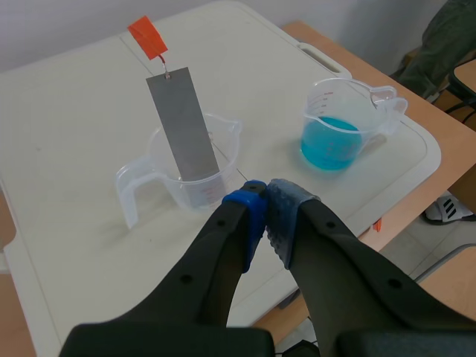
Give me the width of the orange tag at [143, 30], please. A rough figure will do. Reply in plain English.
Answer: Just about 20 millimeters.
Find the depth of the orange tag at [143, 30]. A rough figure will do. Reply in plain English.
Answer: It's 255 millimeters away.
